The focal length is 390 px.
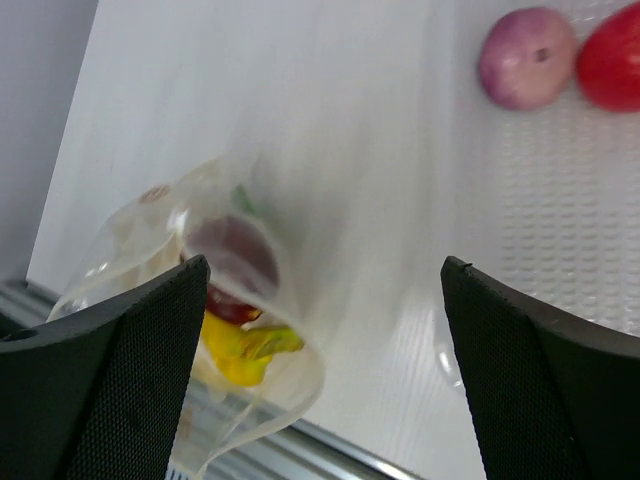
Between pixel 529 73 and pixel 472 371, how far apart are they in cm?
28.9

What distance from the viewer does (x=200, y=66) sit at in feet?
1.788

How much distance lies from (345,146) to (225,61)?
22.0 cm

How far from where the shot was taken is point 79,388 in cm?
7.0

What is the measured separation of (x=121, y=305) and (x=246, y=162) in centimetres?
41.4

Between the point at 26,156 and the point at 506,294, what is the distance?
75.8 centimetres

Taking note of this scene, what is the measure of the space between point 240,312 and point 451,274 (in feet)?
0.796

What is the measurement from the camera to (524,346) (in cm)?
8.3

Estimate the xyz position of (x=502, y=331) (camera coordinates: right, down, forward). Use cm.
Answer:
(4.6, 2.6, 9.3)

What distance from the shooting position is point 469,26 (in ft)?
1.265

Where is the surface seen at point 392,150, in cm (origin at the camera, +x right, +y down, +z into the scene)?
(8.6, -8.5, 42.5)

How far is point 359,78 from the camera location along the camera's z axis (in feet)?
1.484

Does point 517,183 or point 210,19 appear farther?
point 210,19

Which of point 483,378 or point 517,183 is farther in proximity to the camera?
point 517,183

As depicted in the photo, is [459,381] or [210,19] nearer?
[459,381]

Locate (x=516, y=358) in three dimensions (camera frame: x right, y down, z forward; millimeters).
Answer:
(46, 30, 86)

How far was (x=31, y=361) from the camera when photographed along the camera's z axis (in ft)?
0.197

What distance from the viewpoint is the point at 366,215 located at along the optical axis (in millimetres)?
426

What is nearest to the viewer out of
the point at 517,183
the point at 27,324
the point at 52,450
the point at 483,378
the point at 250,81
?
the point at 52,450

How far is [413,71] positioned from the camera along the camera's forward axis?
428 mm

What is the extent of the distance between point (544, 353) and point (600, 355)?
1.6 centimetres

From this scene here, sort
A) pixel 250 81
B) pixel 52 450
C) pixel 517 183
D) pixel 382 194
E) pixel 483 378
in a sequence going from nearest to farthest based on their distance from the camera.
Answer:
pixel 52 450
pixel 483 378
pixel 517 183
pixel 382 194
pixel 250 81

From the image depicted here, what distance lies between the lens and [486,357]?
0.101 metres
